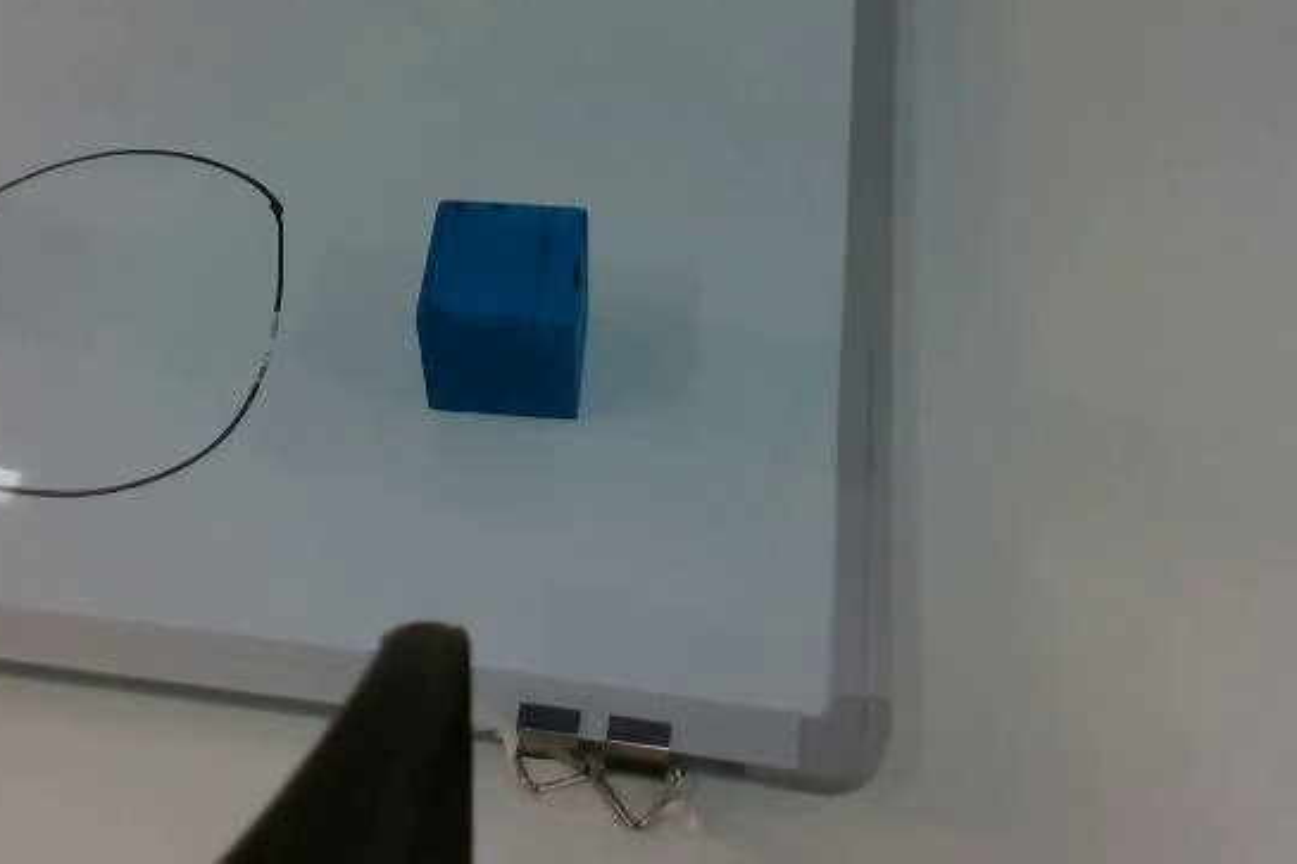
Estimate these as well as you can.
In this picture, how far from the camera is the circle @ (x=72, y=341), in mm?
It's roughly 495 mm from the lens.
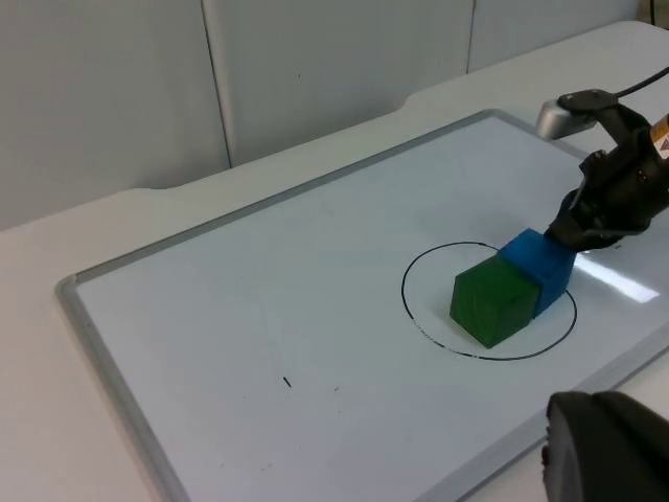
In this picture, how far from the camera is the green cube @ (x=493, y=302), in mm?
It's roughly 498 mm from the lens.
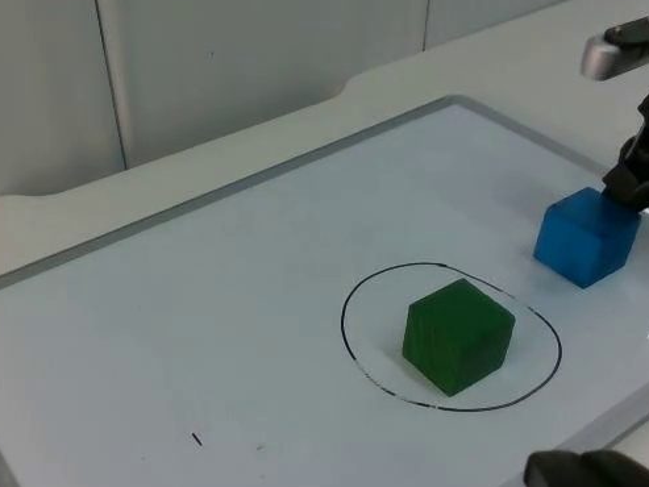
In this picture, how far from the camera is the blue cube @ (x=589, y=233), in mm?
It's roughly 587 mm from the lens.
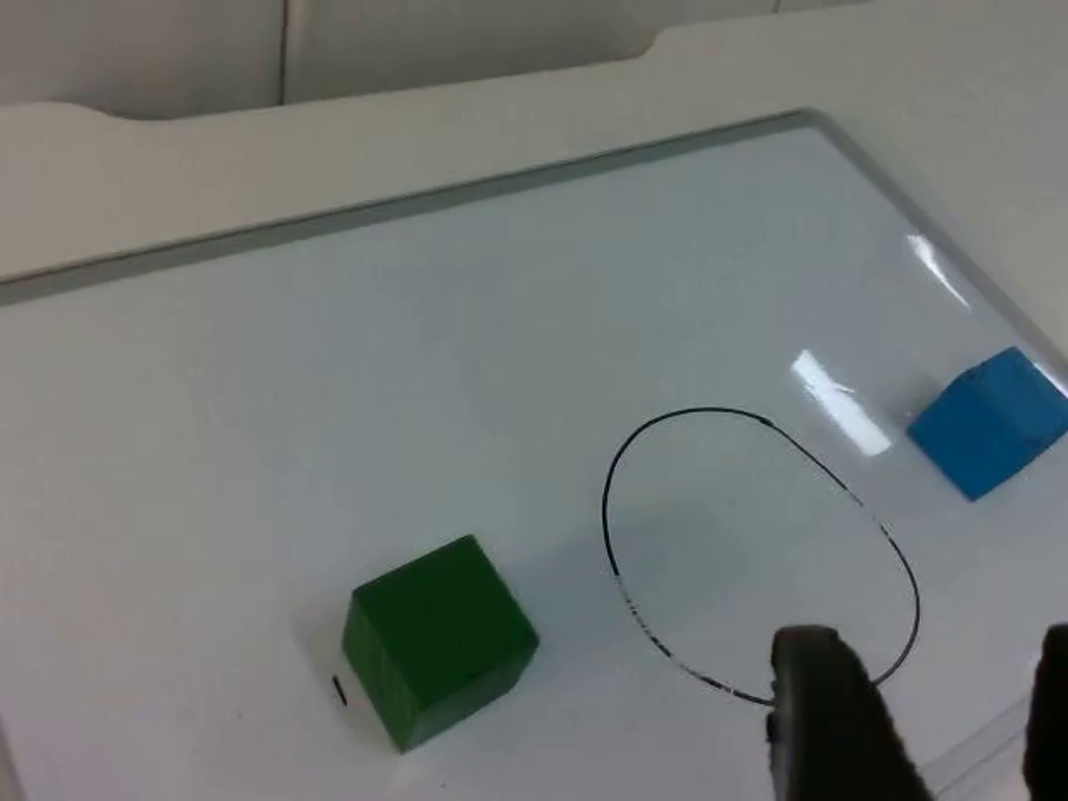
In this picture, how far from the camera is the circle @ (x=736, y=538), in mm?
It's roughly 462 mm from the lens.
